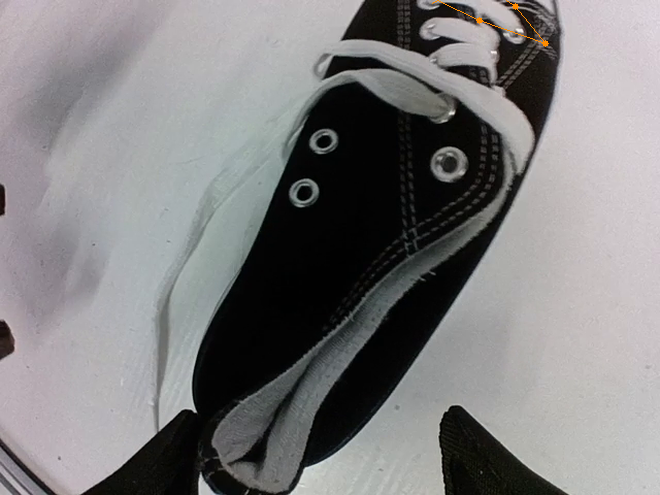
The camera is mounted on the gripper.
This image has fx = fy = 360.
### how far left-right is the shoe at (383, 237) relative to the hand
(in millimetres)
Right by 14 millimetres.

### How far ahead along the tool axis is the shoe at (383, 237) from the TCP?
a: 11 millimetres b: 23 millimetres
b

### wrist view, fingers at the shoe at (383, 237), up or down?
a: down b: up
b

